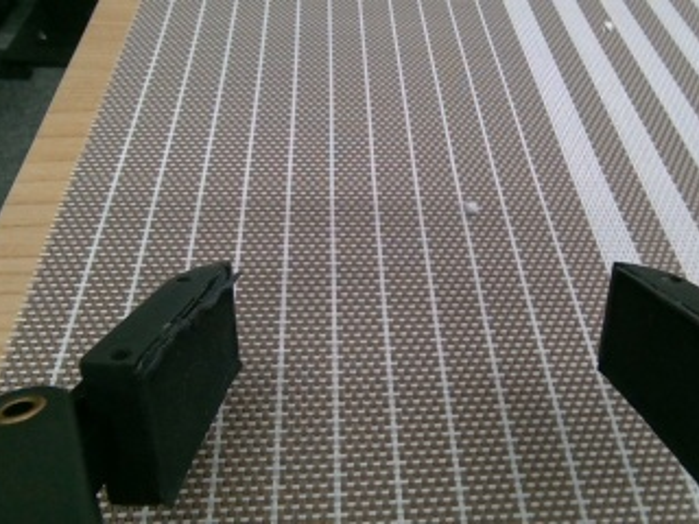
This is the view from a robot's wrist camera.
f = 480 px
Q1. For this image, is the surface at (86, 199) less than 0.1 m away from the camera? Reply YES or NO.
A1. NO.

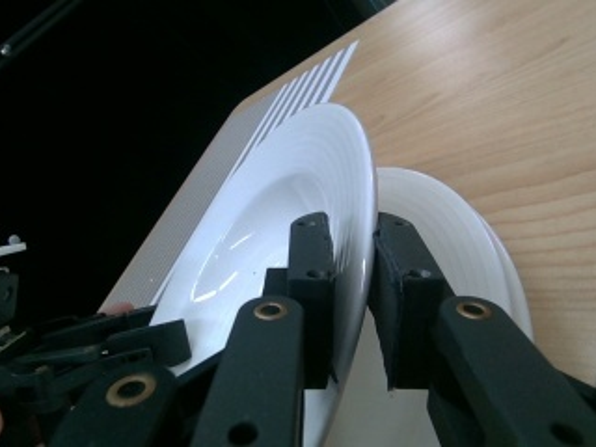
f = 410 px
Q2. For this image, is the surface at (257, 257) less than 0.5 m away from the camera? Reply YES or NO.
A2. YES.

